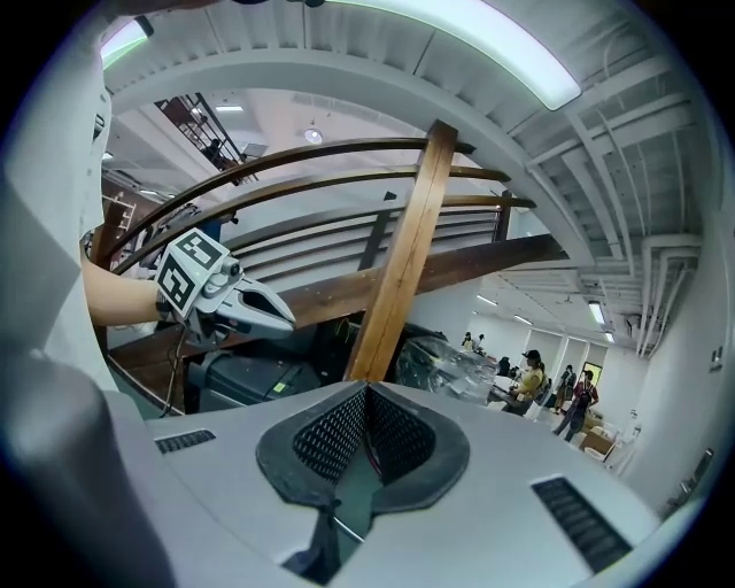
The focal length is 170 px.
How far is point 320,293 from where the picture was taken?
801 millimetres

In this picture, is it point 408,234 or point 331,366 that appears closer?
point 408,234

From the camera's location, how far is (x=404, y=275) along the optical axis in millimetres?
709

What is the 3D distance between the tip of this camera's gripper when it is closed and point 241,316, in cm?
18.1

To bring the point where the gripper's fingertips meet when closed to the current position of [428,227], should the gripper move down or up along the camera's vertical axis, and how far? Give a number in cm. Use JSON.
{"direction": "up", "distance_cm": 35.5}

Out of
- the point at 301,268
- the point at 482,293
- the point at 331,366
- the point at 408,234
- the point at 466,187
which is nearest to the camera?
the point at 408,234

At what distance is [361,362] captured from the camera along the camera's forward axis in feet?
2.296

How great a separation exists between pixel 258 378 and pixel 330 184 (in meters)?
0.962

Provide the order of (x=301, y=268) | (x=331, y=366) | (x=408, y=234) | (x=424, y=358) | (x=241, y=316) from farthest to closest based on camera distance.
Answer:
(x=301, y=268)
(x=331, y=366)
(x=424, y=358)
(x=408, y=234)
(x=241, y=316)

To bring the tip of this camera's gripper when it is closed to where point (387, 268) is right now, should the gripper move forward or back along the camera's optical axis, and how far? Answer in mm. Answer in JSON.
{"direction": "forward", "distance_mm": 591}

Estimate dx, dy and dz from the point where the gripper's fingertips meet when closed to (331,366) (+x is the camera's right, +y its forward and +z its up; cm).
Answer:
(-29.3, 117.1, -49.9)

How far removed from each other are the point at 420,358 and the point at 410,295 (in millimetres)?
590

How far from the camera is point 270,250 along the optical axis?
190.1 cm

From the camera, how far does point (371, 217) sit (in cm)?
211.9

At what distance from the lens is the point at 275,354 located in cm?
94.6

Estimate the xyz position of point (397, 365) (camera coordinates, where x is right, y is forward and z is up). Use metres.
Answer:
(0.213, 1.251, -0.528)

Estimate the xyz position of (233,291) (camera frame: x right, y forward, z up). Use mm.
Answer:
(-192, 208, 7)

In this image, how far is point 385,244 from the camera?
2.177m

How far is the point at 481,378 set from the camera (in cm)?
99.6

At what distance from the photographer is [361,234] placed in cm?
211.1

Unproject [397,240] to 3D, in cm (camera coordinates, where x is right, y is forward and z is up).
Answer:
(11.7, 69.5, 23.2)

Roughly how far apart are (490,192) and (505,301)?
2.812 metres

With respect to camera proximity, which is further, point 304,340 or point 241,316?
point 304,340

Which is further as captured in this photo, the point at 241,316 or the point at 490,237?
the point at 490,237

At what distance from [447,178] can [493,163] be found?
538 mm

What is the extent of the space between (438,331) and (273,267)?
234.1 cm

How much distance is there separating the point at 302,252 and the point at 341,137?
80.74 inches
